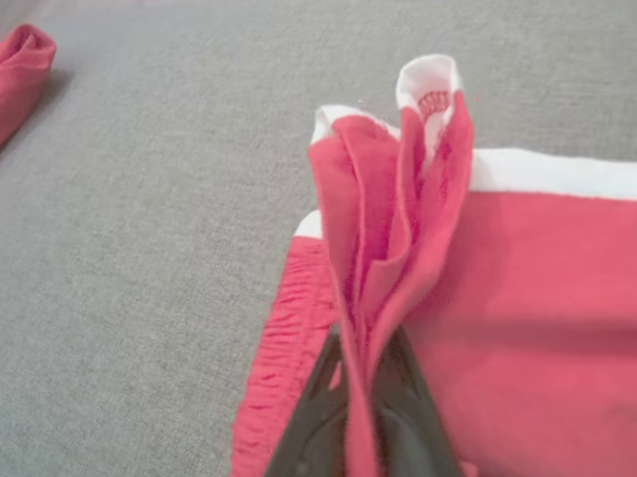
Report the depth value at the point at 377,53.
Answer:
roughly 23.6 centimetres
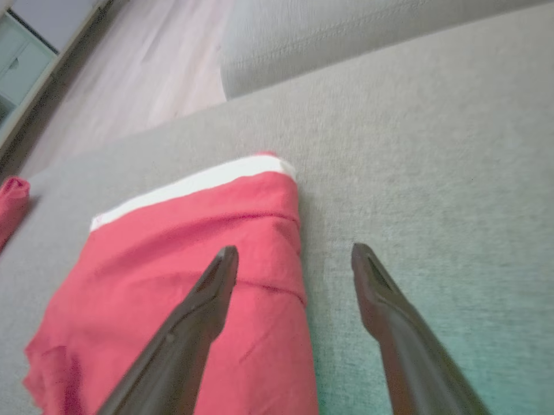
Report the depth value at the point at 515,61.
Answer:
roughly 17.0 centimetres
